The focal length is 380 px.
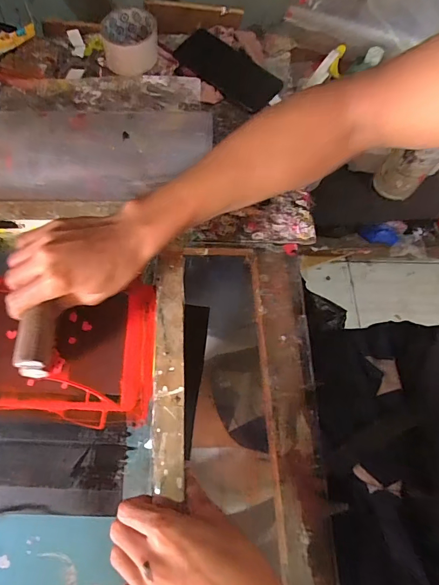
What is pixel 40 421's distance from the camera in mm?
357

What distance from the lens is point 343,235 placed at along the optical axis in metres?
1.03

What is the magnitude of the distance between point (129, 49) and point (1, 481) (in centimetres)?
55.8

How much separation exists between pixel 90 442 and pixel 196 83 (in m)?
0.49

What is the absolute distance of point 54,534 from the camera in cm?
32.6

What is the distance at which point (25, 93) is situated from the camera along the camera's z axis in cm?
51.1

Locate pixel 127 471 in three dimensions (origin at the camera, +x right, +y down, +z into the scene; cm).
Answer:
(-9.4, 17.4, 35.7)

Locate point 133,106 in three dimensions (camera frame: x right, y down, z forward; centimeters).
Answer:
(-13.6, -28.0, 54.4)

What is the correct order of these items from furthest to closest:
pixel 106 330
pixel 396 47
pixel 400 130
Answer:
pixel 396 47, pixel 106 330, pixel 400 130

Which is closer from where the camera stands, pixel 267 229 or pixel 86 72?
pixel 267 229

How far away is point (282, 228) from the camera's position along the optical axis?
19.36 inches

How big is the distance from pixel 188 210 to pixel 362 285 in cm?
95.9

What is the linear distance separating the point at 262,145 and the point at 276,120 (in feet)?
0.07

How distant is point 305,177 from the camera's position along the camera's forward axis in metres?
0.37

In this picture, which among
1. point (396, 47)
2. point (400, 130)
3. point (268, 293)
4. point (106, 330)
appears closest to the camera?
point (400, 130)

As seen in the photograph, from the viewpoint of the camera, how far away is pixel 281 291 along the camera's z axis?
1.529ft

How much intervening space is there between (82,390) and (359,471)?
0.31 meters

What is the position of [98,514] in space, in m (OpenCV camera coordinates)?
(-0.117, 0.207, 0.339)

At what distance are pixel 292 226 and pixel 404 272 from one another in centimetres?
82.6

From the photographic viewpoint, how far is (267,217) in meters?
0.49

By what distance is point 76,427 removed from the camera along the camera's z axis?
36.3cm

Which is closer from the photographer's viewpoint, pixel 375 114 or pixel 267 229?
pixel 375 114

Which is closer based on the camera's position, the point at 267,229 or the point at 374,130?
the point at 374,130
